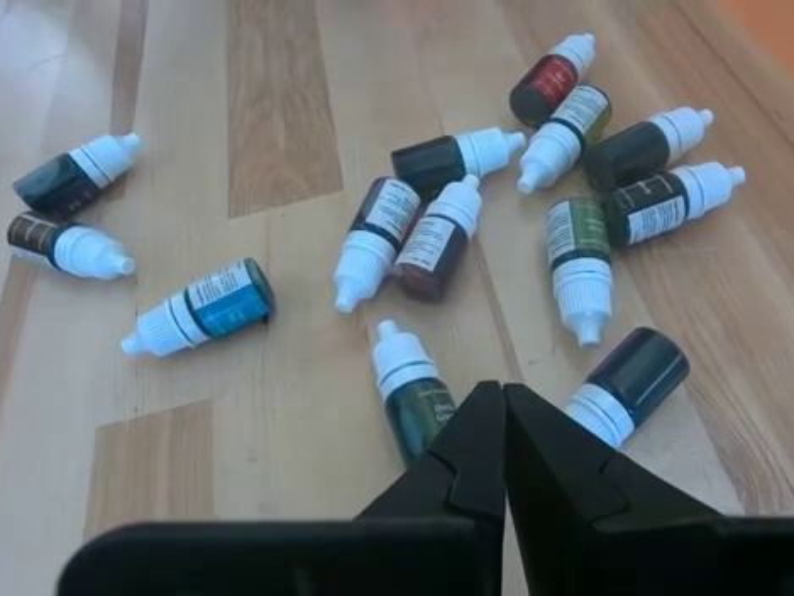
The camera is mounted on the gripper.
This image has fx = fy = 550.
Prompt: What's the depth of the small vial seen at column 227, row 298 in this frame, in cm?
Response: 17.2 cm from the camera.

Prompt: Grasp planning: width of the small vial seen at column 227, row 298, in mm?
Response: 17 mm or so.

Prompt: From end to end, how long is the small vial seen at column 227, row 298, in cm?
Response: I'd say 4.9 cm.

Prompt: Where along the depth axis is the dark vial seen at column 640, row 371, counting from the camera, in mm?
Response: The dark vial seen at column 640, row 371 sits about 144 mm away.

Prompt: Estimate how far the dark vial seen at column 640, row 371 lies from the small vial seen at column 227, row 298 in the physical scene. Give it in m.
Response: approx 0.124 m

